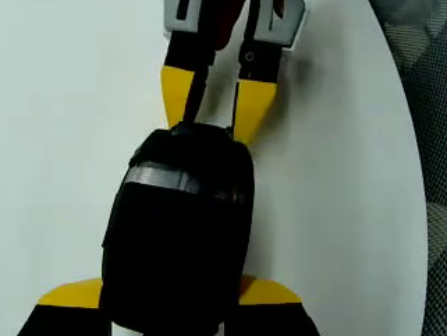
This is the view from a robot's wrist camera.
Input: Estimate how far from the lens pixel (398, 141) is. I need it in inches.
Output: around 8.3 in
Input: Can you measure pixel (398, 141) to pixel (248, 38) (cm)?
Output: around 15.0 cm
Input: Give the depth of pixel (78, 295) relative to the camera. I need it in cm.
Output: around 8.6 cm
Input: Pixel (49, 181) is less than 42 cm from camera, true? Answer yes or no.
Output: yes
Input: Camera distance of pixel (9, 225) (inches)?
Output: around 6.2 in
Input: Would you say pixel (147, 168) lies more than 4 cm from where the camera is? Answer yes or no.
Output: yes
